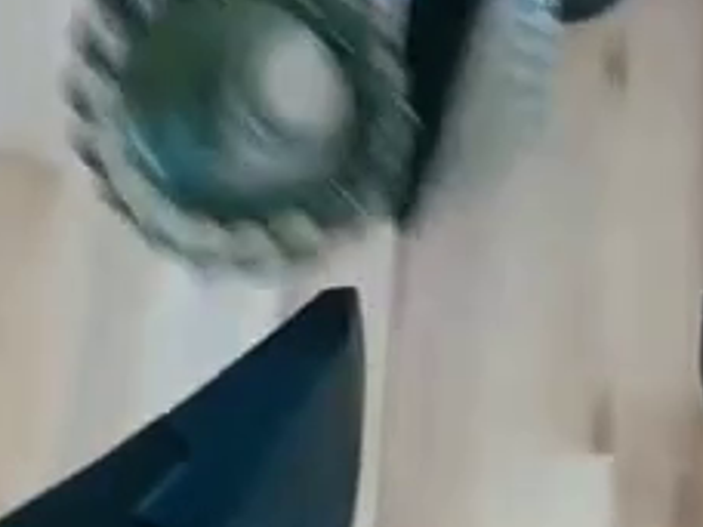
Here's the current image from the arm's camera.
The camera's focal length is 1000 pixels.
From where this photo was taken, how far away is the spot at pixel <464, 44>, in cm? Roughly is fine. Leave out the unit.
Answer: 12
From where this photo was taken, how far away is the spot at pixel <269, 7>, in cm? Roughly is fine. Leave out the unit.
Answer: 12
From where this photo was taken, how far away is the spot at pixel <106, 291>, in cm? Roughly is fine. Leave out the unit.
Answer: 40
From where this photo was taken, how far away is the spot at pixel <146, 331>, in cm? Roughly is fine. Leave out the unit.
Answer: 40
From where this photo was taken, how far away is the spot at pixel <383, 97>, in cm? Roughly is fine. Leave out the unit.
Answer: 12
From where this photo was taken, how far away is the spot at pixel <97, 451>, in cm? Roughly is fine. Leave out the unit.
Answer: 40
